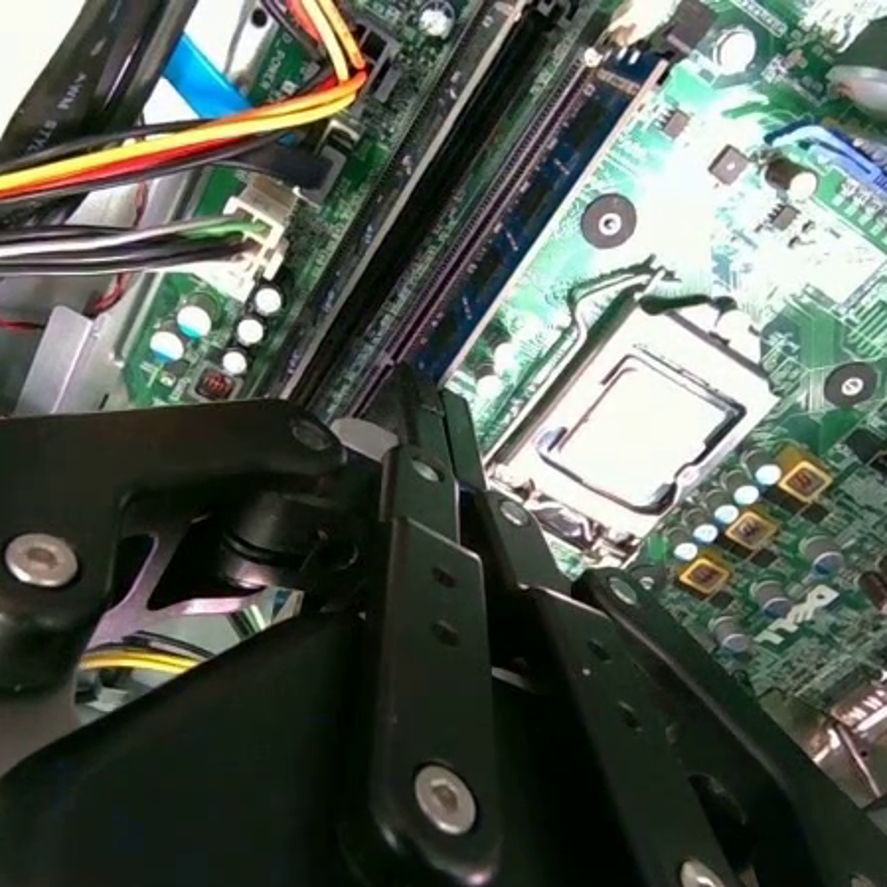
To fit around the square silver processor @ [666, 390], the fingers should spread 6.2 cm.
